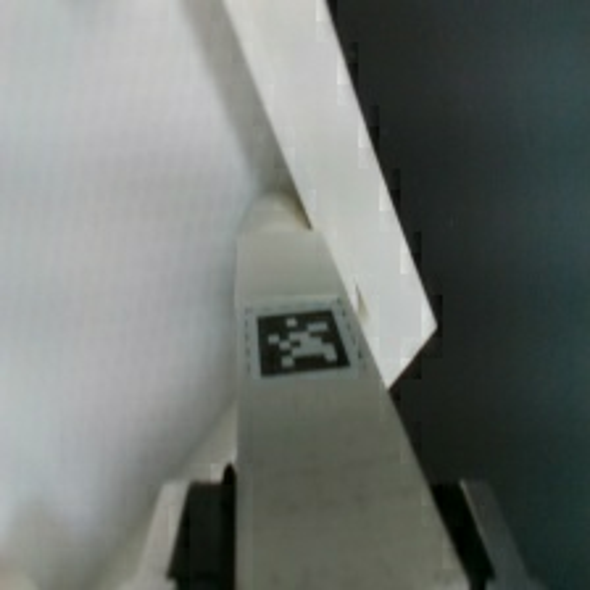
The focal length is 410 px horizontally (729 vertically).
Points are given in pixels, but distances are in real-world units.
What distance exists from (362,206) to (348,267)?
0.045 feet

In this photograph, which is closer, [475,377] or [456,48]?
[456,48]

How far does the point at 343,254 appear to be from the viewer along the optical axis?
0.15 meters

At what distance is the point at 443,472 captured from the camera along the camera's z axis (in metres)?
0.21

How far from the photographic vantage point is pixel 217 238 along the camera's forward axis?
0.575 feet

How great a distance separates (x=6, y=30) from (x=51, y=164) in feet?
0.10

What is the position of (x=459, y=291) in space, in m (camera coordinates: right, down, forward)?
(0.074, 0.000, 0.193)

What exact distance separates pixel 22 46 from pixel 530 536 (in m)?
0.27

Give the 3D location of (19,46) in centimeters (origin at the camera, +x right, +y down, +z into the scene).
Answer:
(-10.3, -5.1, 15.3)

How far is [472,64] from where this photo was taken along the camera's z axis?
6.79 inches

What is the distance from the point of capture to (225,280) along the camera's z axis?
0.588 feet

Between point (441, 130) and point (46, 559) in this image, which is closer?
point (441, 130)

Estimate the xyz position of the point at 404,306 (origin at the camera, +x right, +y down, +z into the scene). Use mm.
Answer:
(41, 4, 162)

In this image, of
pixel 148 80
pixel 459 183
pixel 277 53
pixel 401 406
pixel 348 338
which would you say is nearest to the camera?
pixel 348 338

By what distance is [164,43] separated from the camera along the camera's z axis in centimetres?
15.8

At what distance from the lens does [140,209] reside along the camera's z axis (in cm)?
16.9

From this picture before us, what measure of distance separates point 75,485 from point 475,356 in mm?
191

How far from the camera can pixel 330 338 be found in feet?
0.31

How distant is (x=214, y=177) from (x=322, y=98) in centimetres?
5.2

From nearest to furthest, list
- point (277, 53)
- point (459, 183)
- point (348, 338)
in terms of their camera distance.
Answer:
point (348, 338) → point (277, 53) → point (459, 183)

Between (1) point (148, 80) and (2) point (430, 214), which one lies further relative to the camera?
(2) point (430, 214)

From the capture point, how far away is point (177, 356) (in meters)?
0.18

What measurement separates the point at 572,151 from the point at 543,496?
104 millimetres
